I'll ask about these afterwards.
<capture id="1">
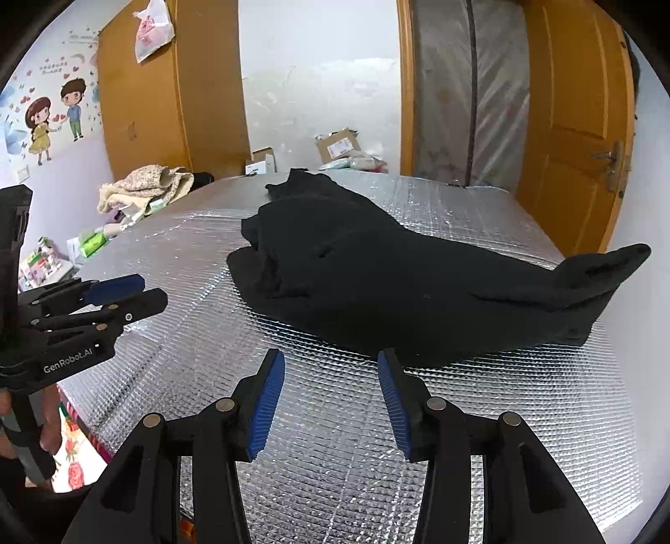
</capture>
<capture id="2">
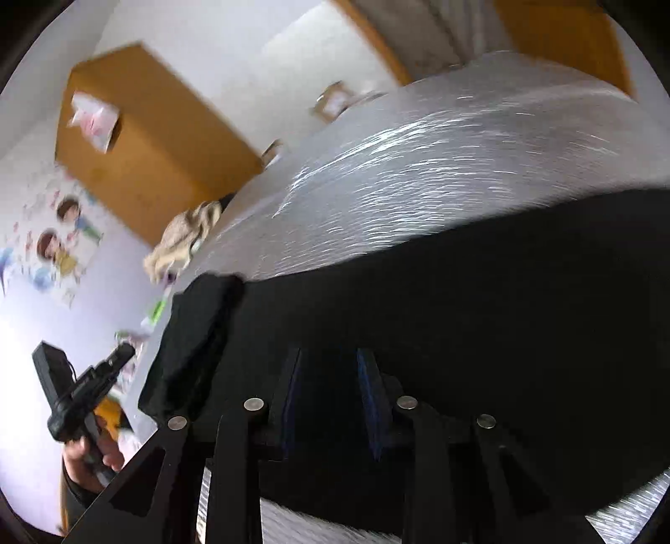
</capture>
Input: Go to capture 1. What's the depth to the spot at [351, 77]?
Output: Maybe 1.044 meters.
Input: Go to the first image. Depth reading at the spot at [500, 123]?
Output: Approximately 1.128 meters.
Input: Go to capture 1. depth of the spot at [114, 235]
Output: It's about 0.808 meters away.
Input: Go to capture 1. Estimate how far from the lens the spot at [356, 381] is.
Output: That's 0.193 meters.
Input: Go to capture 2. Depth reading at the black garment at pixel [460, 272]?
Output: Estimated at 0.116 meters.
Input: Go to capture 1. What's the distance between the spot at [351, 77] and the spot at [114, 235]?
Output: Best guess: 1.400 meters.
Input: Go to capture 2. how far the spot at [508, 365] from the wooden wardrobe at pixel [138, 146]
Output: Around 1.463 meters, point to point.
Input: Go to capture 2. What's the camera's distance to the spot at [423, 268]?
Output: The spot at [423, 268] sits about 0.132 meters away.
